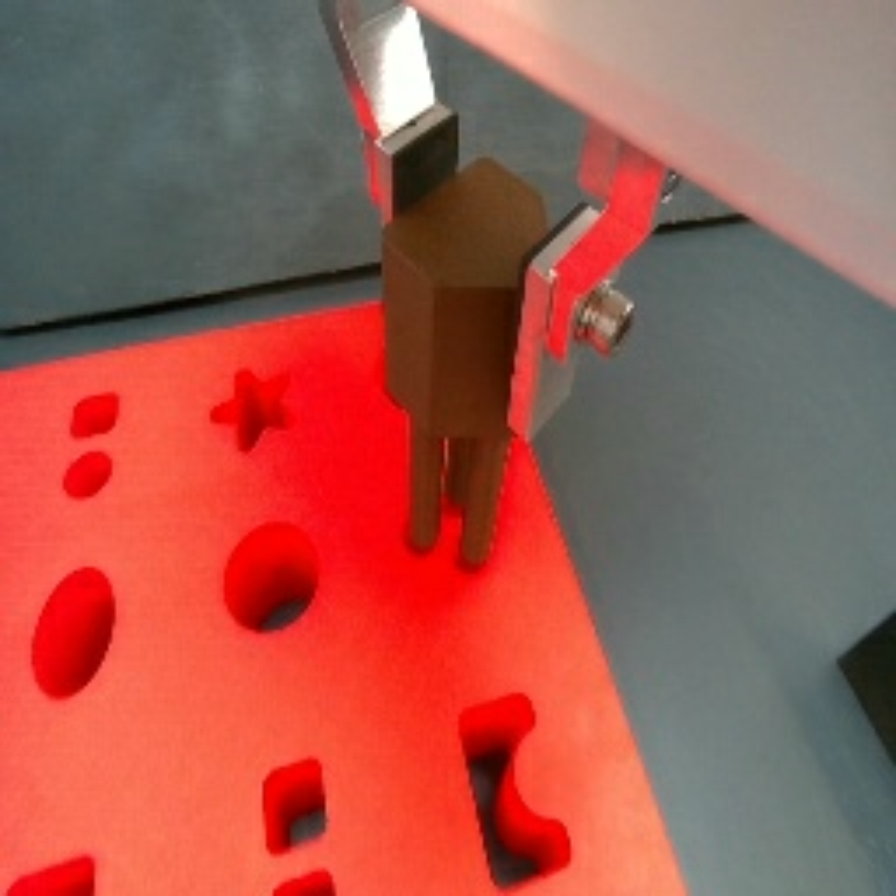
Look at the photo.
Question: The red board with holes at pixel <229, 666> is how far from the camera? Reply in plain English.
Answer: Judging by eye, the red board with holes at pixel <229, 666> is 0.188m from the camera.

